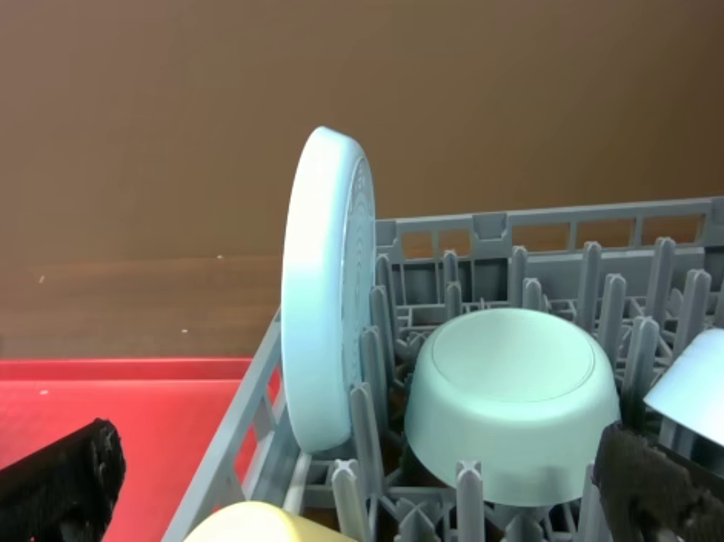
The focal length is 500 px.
How far is the flat red serving tray seen at x=73, y=396 beyond where the jaws currently end, along the gripper axis? A rough figure will do. Answer in a sentence. Answer: The flat red serving tray seen at x=73, y=396 lies ahead of the gripper tips, along the gripper axis, by 267 mm.
Guess how far the plate seen at x=326, y=297 is from the lens. A rough figure will do. Answer in a sentence. Answer: The z-distance from the camera to the plate seen at x=326, y=297 is 203 mm.
Which side would I find the flat red serving tray seen at x=73, y=396 on relative to my fingers, left or right? Answer in a sentence. Answer: The flat red serving tray seen at x=73, y=396 lies to the gripper's left.
What direction, left or right, puts the gripper in line with the plate seen at x=326, y=297? Answer in a sentence. Answer: The side of the gripper that the plate seen at x=326, y=297 is on is the left.
